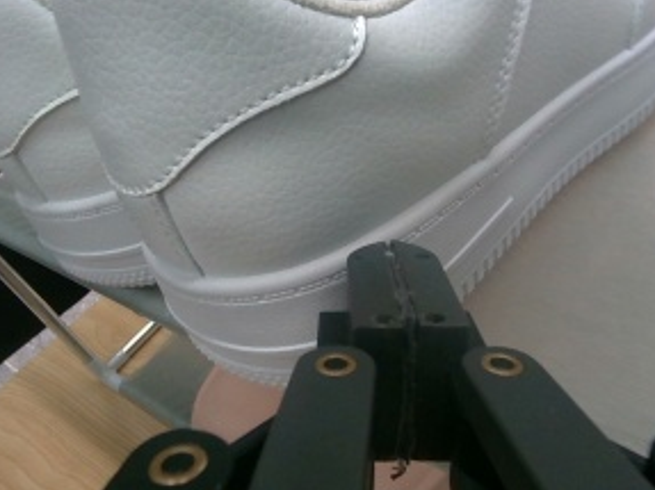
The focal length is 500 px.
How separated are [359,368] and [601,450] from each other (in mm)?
31

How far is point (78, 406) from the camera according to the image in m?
0.398

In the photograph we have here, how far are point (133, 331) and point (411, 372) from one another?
413 mm

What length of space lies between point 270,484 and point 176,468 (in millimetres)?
13

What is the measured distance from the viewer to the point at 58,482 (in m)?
0.352

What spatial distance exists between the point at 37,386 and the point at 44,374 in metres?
0.011

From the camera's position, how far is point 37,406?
0.411 meters

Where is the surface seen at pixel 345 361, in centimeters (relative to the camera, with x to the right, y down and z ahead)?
(0.3, 1.7, 7.1)

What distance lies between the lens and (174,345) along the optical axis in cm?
41.4

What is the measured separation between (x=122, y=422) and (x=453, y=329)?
366 mm

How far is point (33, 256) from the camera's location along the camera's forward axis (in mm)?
222

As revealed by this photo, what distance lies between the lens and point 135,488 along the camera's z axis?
52 millimetres

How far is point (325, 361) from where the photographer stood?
0.071 m

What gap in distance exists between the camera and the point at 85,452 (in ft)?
1.194

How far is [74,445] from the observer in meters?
0.371

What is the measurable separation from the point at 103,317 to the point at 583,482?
48.1 cm

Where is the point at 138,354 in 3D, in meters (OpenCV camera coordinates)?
(-0.158, 0.092, 0.420)

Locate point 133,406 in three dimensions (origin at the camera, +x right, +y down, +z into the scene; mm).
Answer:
(-148, 125, 383)
